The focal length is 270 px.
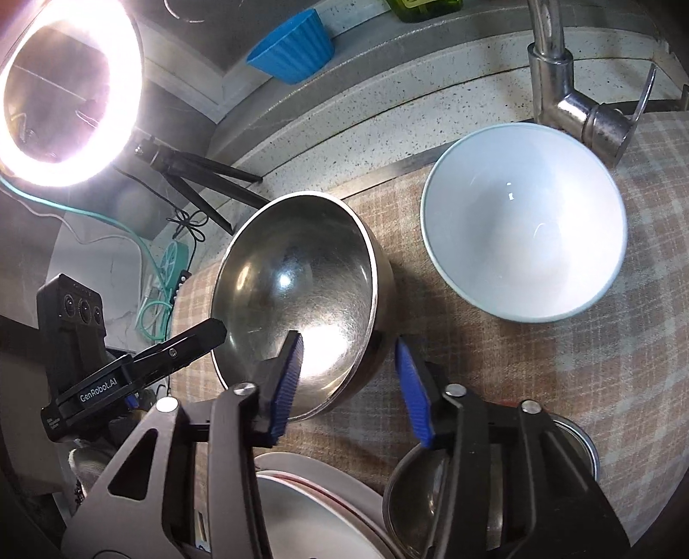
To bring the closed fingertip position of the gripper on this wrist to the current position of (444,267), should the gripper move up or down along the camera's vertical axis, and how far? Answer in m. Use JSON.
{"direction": "up", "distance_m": 0.039}

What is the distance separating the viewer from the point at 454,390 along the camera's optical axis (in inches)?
2.97

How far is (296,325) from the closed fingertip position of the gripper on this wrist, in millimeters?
71

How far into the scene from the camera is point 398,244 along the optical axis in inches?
7.76

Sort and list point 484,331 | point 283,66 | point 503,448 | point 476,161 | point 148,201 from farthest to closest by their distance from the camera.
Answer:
point 148,201, point 283,66, point 484,331, point 476,161, point 503,448

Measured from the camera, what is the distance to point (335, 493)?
131 mm

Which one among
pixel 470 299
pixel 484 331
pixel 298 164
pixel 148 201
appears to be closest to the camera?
pixel 470 299

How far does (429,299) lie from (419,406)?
10.3cm

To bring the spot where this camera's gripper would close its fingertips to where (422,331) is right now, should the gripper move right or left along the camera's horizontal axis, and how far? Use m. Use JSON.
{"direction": "right", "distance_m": 0.050}

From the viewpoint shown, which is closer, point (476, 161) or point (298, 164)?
point (476, 161)

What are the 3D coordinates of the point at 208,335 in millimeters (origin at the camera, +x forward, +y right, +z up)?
(153, -89, -41)

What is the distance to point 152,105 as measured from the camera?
0.907ft

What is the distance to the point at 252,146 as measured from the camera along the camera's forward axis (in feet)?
1.107

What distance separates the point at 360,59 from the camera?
227mm

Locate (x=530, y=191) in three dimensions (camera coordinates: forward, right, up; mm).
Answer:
(119, 104, 46)

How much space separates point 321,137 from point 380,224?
0.632 feet

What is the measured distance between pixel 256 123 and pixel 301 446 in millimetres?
381

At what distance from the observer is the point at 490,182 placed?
12.8cm

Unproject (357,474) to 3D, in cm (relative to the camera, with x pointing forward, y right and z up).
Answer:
(16.2, 0.9, -15.6)

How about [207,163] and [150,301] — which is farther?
[150,301]

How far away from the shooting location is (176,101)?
31.9 centimetres

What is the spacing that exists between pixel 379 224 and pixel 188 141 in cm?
35.7

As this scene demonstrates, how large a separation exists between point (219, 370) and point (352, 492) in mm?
126

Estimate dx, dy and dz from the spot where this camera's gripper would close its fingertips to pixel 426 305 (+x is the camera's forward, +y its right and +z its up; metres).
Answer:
(0.043, 0.053, 0.014)

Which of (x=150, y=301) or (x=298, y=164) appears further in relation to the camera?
(x=150, y=301)

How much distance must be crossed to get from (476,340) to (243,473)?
0.148 m

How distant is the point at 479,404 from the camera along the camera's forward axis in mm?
67
